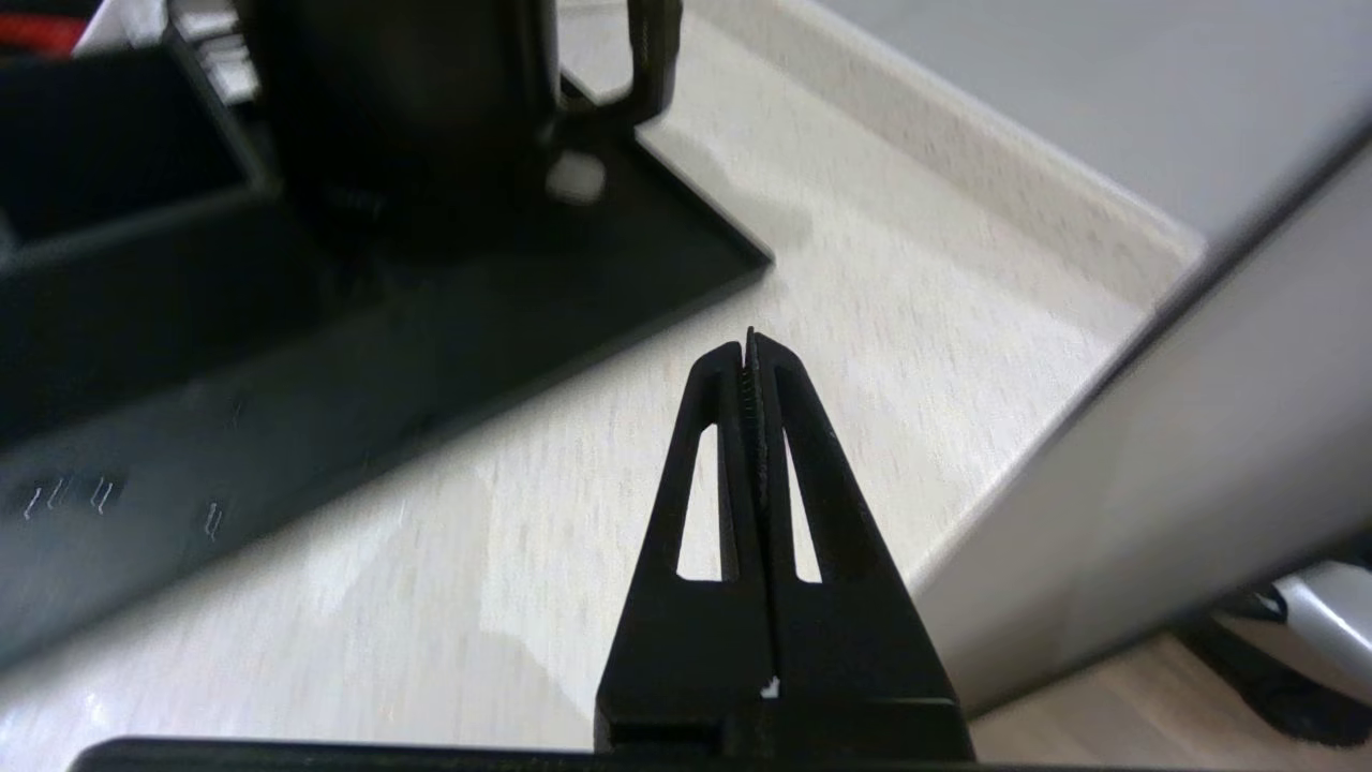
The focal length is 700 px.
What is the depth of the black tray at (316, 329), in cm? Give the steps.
Actual span: about 11.1 cm
Edge pixels: (242, 184), (387, 468)
Span in pixels = sqrt((387 - 242)^2 + (468 - 184)^2) = 319 px
Distance from the camera = focal length * actual span / span in pixels = 700 * 11.1 / 319 = 24.4 cm
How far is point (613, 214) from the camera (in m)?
0.36
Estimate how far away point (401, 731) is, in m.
0.21
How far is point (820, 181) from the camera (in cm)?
41.3
